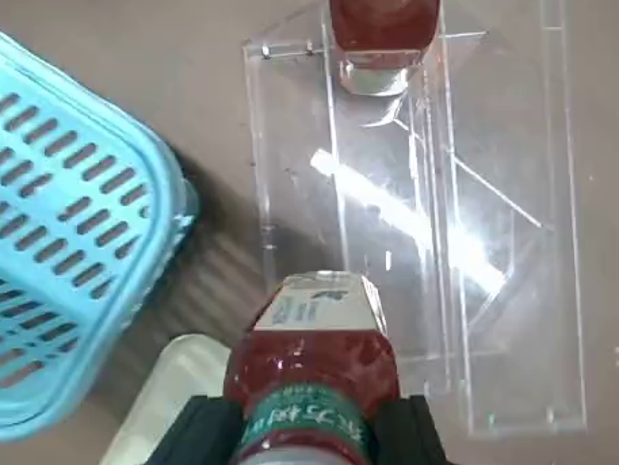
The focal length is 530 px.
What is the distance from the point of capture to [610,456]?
48.9 cm

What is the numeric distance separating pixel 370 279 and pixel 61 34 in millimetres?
376

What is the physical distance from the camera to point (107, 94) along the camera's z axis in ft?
1.699

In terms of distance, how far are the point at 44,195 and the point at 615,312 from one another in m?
0.565

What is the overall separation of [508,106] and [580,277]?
0.582 feet

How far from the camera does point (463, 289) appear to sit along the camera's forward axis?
495mm

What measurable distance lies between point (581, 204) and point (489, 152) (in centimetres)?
10.1

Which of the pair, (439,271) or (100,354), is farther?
(439,271)

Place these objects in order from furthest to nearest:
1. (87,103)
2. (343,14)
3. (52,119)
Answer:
(52,119) → (87,103) → (343,14)

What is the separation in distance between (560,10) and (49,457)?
2.176ft

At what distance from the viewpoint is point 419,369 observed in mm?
500

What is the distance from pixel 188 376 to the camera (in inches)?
20.41

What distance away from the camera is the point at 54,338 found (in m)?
0.466

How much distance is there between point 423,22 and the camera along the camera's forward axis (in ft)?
0.929

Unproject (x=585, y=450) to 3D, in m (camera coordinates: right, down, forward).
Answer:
(0.273, 0.216, 0.490)

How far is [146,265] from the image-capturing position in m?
0.335

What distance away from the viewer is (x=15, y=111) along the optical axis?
522 mm

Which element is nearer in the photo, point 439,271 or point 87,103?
point 87,103

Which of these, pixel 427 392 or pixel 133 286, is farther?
pixel 427 392

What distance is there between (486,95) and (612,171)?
0.459ft

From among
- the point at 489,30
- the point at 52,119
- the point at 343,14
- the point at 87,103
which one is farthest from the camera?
the point at 52,119

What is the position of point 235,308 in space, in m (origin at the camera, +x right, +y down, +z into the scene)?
(-0.072, 0.074, 0.514)

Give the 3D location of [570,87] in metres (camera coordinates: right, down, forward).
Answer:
(0.246, -0.136, 0.482)
